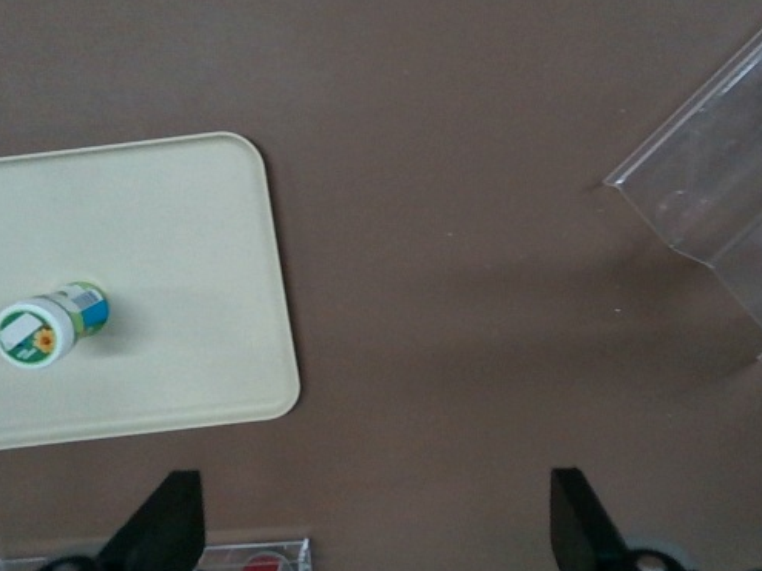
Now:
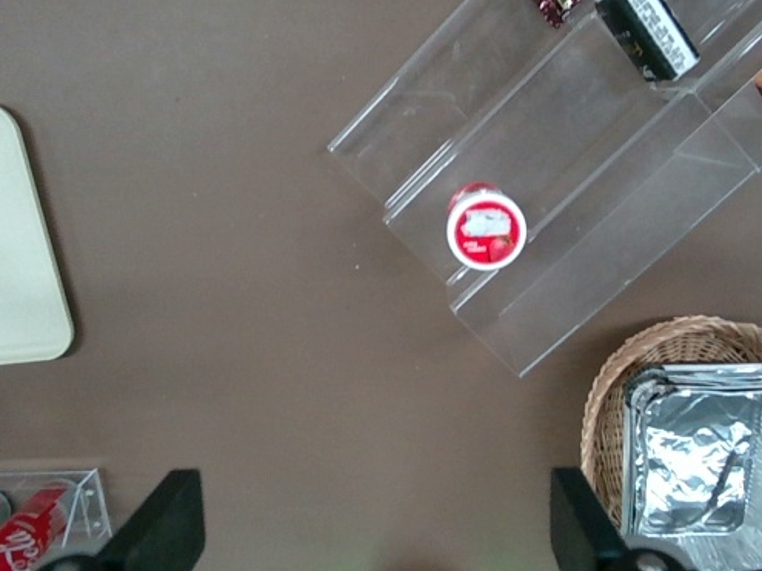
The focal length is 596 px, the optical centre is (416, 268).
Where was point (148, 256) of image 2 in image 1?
[392, 301]
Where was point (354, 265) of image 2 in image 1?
[616, 308]
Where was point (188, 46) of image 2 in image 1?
[460, 76]
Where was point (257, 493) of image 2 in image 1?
[484, 557]
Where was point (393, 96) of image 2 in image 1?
[673, 131]
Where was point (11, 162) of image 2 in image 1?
[248, 199]
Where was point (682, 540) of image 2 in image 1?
out of view
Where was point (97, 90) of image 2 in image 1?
[354, 121]
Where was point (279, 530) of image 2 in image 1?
out of view
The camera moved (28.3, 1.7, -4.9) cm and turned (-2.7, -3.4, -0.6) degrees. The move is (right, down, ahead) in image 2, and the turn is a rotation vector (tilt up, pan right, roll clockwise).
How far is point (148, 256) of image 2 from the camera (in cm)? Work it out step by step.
Match in image 1: (392, 301)
Lens distortion: small
Corrected for the turn = (392, 301) rotated by (2.7, 3.4, 0.6) degrees = (427, 273)
Disparity in x = 427 - 148 = 279 px
Pixels from centre = 427 - 416 = 11 px
Depth = (focal length · move right - pixels from centre · move ahead) / disparity = (596 · 28.3 - 11 · (-4.9)) / 279 = (16866.8 - (-53.9)) / 279 = 16920.7 / 279 = 60.6 cm
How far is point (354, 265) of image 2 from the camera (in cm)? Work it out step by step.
Match in image 1: (616, 308)
Lens distortion: small
Corrected for the turn = (616, 308) rotated by (2.7, 3.4, 0.6) degrees = (655, 283)
Disparity in x = 655 - 354 = 301 px
Pixels from centre = 655 - 416 = 239 px
Depth = (focal length · move right - pixels from centre · move ahead) / disparity = (596 · 28.3 - 239 · (-4.9)) / 301 = (16866.8 - (-1171.1)) / 301 = 18037.9 / 301 = 59.9 cm
